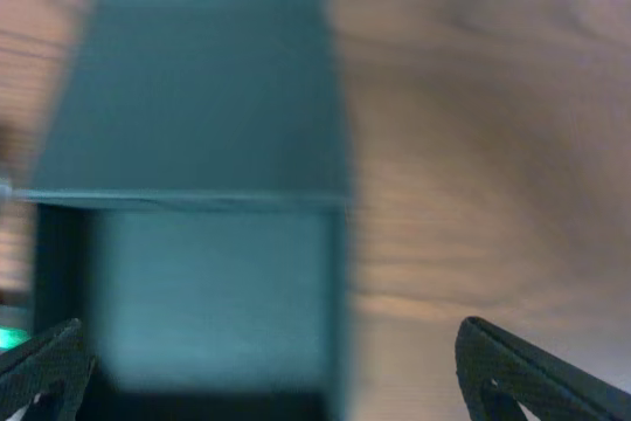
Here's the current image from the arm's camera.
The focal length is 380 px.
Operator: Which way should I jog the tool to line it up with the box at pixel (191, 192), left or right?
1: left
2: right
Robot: 1
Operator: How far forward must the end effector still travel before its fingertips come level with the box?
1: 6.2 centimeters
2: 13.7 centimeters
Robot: 2
